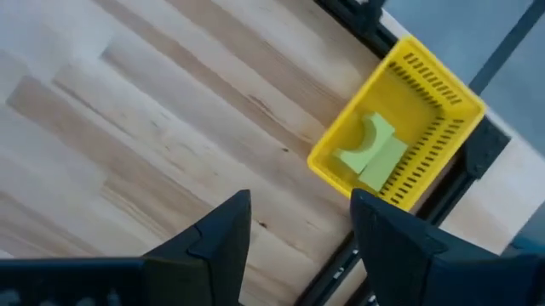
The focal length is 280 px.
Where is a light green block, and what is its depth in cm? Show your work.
Location: (381, 166)
Edge pixels: (368, 185), (398, 140)
Apparent size = √((398 − 368)² + (185 − 140)²) = 54 px
Actual size ≈ 6.1 cm
Distance from the camera = focal length × actual size / apparent size = 280 × 6.1 / 54 = 31.6 cm
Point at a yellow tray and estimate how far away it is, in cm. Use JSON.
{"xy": [413, 92], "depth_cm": 31.3}
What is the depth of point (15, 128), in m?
0.28
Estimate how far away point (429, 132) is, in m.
0.31
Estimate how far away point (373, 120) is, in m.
0.28
